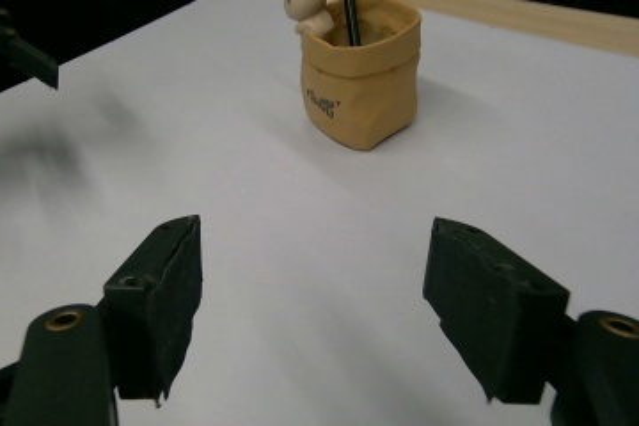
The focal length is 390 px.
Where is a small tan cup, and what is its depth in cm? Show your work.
Location: (355, 78)
Edge pixels: (302, 72), (416, 76)
Span in pixels = √((416 − 302)² + (76 − 72)²) = 114 px
Actual span ≈ 7.4 cm
Distance from the camera = focal length × actual span / span in pixels = 390 × 7.4 / 114 = 25.3 cm
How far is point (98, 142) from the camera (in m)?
0.365
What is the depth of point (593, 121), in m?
0.244
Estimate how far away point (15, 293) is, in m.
0.260
